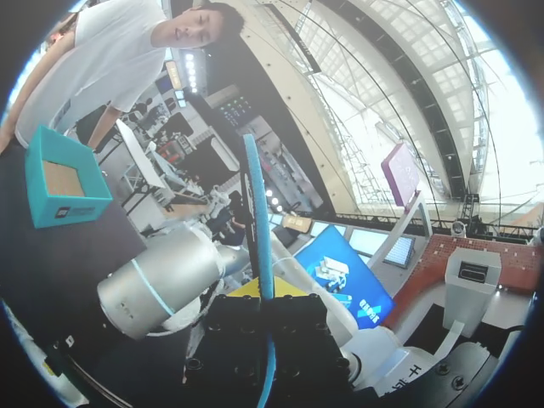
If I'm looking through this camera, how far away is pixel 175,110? about 5.92 m
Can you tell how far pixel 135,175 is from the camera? about 2.51 m
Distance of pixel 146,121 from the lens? about 4.63 m
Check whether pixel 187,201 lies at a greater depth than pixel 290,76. no
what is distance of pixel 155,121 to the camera about 5.19 m
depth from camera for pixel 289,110 about 5.79 m
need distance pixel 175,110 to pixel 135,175 about 5.10 m
